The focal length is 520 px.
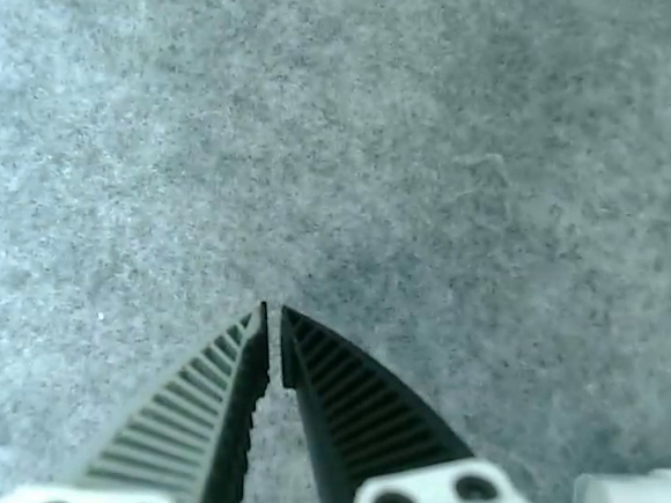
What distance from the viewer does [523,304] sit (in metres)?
0.164

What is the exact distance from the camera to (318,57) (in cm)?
15.6

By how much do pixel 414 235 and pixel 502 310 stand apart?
3.6 cm

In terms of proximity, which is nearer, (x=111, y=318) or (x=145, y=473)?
(x=145, y=473)

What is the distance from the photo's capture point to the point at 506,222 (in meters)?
0.163

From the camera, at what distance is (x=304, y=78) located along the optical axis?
0.512 ft

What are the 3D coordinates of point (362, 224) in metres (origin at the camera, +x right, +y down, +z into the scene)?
(0.008, -0.008, 0.159)

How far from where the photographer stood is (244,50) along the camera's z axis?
0.154m

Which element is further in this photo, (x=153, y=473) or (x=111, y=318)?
(x=111, y=318)

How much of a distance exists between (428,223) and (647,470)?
10.5 cm

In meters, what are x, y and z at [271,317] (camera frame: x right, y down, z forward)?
(-0.019, 0.020, 0.157)

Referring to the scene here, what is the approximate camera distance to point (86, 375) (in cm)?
15.2

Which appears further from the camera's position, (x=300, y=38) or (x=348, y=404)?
(x=300, y=38)

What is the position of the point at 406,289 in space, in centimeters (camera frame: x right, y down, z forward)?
(2.2, 1.2, 16.1)

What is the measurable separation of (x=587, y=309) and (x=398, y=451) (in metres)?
0.104

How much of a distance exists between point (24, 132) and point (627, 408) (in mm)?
200

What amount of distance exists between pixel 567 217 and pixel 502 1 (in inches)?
2.68

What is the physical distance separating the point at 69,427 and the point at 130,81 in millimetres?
103

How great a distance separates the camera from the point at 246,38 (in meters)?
0.154

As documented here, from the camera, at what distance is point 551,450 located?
165 mm

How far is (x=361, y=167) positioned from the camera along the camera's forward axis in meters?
0.158
